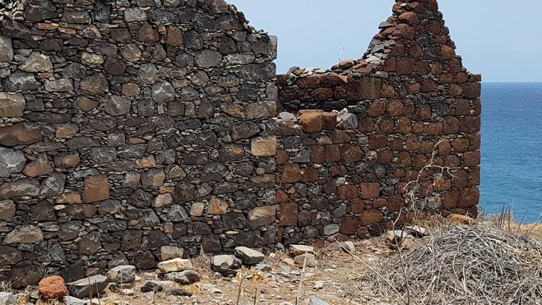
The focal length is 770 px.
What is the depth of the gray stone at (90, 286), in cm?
748.0
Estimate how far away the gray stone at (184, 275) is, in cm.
814.1
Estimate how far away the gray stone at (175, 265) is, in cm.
839.1
